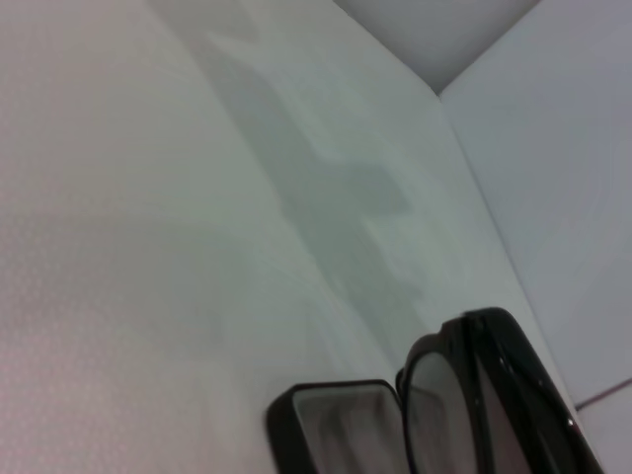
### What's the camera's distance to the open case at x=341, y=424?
Approximately 20 centimeters

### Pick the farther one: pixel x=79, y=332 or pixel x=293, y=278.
Pixel x=293, y=278

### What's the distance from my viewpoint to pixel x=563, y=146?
Approximately 49 centimeters

